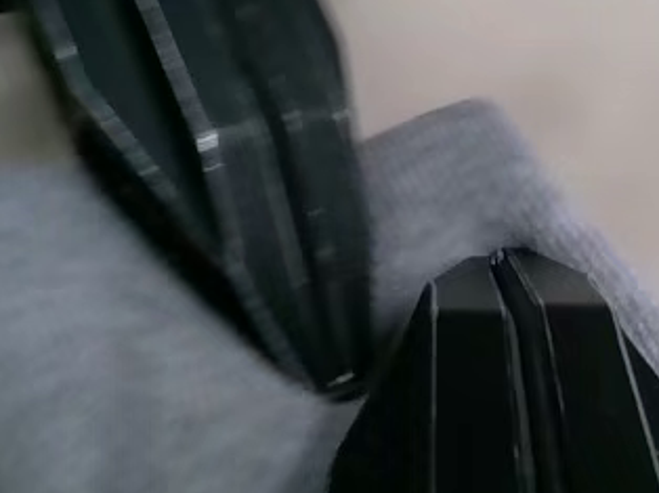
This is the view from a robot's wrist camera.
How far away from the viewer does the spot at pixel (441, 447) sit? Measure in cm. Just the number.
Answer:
6
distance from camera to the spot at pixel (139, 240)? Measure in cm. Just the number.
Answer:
10
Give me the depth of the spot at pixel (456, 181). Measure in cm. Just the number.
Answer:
10
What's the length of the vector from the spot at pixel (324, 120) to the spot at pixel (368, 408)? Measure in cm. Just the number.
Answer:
3
